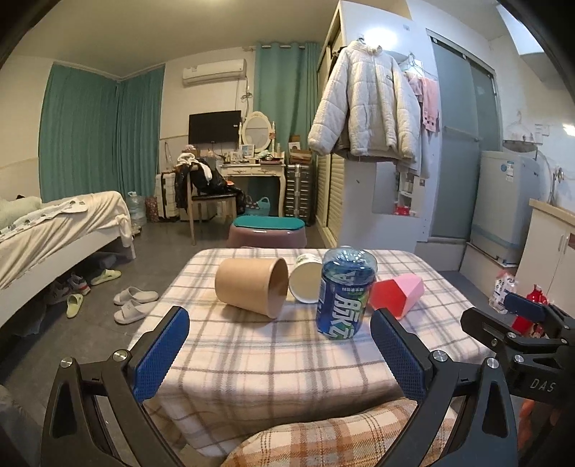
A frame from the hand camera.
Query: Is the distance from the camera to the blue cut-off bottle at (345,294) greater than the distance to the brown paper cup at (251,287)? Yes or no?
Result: No
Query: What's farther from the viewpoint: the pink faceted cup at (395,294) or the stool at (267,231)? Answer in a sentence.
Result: Measured from the camera, the farther of the pink faceted cup at (395,294) and the stool at (267,231) is the stool.
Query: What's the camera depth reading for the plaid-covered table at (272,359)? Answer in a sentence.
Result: The plaid-covered table at (272,359) has a depth from the camera of 239 millimeters.
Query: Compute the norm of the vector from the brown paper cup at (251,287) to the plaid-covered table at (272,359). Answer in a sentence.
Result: The distance separating the brown paper cup at (251,287) and the plaid-covered table at (272,359) is roughly 98 millimeters.
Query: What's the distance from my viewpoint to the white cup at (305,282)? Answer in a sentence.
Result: Looking through the camera, the white cup at (305,282) is about 344 millimeters away.
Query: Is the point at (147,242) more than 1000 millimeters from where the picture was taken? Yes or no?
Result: Yes
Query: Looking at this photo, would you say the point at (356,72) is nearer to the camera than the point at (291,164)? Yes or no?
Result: Yes
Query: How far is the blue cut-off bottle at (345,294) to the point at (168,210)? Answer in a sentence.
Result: The point at (168,210) lies at a distance from the blue cut-off bottle at (345,294) of about 2866 millimeters.
